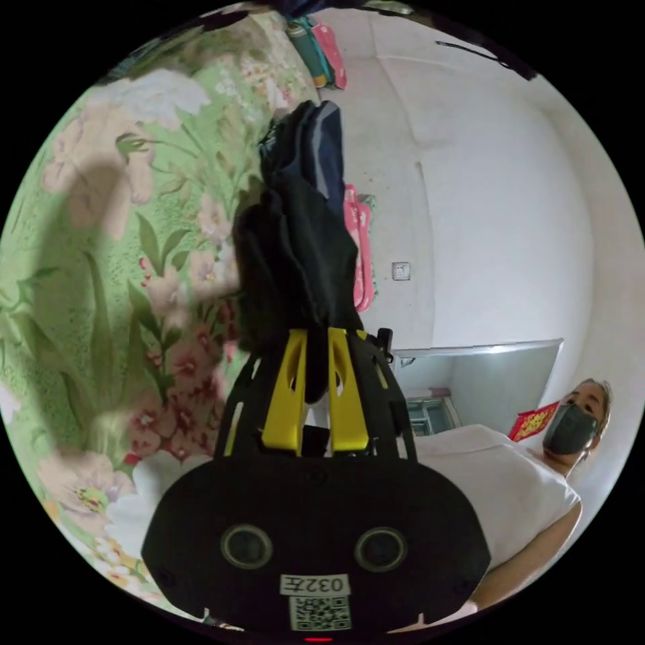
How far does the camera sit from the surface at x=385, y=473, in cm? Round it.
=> 5
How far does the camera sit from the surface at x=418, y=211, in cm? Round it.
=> 77
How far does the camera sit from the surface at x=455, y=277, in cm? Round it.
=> 84
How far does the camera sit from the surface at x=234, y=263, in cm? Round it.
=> 14
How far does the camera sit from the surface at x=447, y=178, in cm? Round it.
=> 66
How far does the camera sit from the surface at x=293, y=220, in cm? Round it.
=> 13
